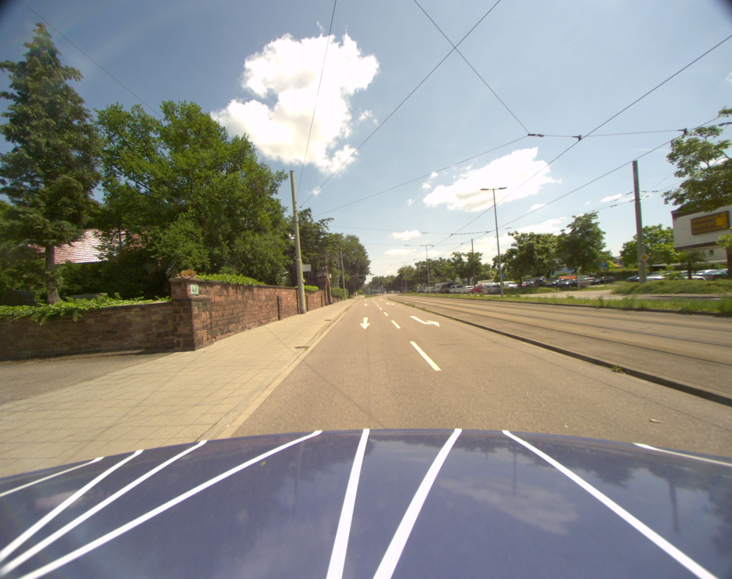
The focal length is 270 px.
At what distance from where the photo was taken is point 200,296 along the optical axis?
27.4 ft

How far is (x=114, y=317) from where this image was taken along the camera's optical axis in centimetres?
804

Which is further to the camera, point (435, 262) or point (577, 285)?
point (435, 262)

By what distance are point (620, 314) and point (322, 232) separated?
28.6 meters

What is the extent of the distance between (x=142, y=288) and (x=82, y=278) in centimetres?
919

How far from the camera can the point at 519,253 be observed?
37703 mm

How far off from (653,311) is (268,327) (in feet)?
53.1

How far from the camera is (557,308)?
14853 mm

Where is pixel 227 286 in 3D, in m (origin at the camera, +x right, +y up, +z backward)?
(-4.99, 0.12, -9.85)

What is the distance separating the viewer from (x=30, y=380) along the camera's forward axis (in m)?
6.05

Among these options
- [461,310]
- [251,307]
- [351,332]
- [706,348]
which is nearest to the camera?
[706,348]

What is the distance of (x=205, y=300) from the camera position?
8.57 meters

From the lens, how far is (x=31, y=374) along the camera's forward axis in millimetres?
6761

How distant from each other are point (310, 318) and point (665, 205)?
22.8 metres

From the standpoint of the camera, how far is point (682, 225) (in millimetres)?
24215

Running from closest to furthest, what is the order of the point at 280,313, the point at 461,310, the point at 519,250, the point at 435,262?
the point at 280,313 → the point at 461,310 → the point at 519,250 → the point at 435,262

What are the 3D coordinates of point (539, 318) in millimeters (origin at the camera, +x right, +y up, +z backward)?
(7444, -1258, -11561)

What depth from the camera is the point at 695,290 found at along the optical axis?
1717cm

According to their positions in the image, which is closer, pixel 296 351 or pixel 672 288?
pixel 296 351

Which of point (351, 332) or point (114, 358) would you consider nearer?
point (114, 358)

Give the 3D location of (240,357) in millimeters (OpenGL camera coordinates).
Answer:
(-3406, -1842, -7356)

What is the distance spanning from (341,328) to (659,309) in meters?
12.7

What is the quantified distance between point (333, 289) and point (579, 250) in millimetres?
32608
